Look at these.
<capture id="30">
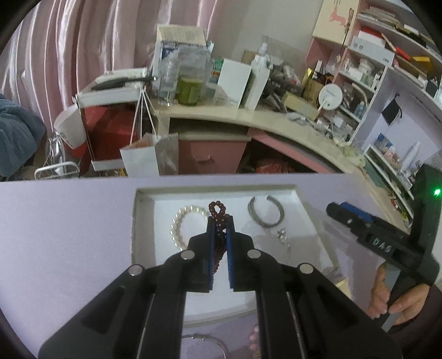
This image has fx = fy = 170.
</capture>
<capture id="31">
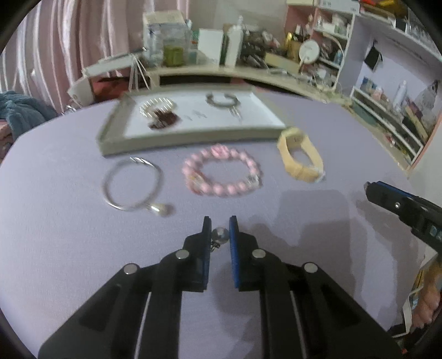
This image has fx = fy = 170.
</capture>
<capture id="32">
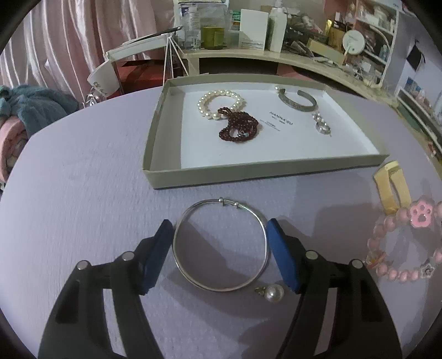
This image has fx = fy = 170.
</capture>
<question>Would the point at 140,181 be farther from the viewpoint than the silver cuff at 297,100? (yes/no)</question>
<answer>No</answer>
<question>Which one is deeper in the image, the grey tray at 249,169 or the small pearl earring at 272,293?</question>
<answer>The grey tray</answer>
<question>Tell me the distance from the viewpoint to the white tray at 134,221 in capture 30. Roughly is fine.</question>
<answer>8 inches</answer>
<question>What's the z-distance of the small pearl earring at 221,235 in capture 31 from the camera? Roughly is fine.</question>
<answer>5 inches</answer>
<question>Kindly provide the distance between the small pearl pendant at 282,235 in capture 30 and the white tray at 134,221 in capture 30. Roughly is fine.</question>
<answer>9 inches</answer>
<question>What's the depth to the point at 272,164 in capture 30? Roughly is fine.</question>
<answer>38 inches</answer>
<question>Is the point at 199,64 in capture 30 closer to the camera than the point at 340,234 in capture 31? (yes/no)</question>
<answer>No</answer>
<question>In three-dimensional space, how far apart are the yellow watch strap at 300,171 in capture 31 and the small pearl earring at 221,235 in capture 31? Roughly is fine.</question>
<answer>5 inches</answer>
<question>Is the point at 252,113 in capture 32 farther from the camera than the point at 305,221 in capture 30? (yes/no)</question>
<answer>No</answer>
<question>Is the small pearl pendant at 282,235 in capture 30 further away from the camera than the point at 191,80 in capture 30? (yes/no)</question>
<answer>No</answer>
